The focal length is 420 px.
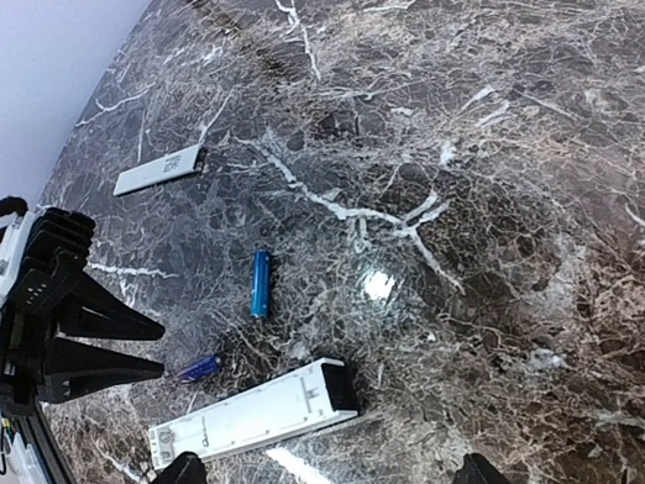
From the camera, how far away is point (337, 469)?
0.637 feet

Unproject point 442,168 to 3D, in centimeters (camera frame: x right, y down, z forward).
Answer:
(6.5, -4.0, 22.2)

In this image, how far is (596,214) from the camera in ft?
0.55

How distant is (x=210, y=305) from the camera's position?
287 millimetres

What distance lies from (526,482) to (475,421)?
3.7 centimetres

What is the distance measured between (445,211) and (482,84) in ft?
0.28

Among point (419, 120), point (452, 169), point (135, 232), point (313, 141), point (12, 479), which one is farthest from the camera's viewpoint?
point (12, 479)

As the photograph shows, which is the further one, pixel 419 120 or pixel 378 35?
pixel 378 35

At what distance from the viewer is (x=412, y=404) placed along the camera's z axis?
7.36 inches

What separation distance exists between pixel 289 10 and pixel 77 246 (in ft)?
1.06

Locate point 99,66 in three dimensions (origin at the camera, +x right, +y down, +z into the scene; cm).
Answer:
(-43.5, -34.8, 70.3)

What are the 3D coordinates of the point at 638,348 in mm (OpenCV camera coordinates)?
(131, 43, 138)

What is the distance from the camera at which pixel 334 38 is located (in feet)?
1.04

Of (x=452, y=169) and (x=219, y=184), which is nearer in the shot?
(x=452, y=169)

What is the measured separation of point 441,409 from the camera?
0.585 feet

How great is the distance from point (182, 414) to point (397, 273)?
180mm

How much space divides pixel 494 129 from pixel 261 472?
23.4 cm

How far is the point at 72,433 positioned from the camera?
34.9cm

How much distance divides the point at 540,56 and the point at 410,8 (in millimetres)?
116

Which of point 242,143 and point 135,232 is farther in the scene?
point 135,232

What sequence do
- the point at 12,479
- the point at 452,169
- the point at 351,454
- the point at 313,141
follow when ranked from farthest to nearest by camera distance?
the point at 12,479 → the point at 313,141 → the point at 452,169 → the point at 351,454

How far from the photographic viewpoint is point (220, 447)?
8.34 inches

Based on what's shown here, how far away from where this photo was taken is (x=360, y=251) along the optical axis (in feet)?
0.77
